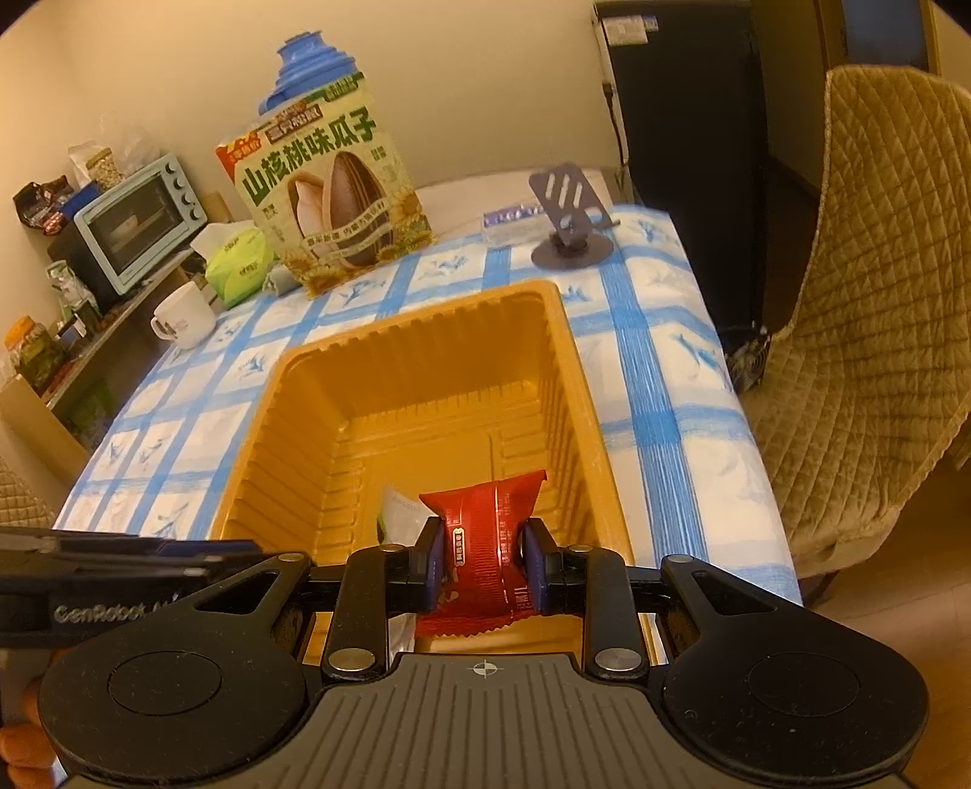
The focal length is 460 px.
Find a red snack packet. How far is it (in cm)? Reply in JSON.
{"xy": [479, 510], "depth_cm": 14.3}
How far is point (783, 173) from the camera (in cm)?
211.0
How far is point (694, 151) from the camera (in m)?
0.685
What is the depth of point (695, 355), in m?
0.305
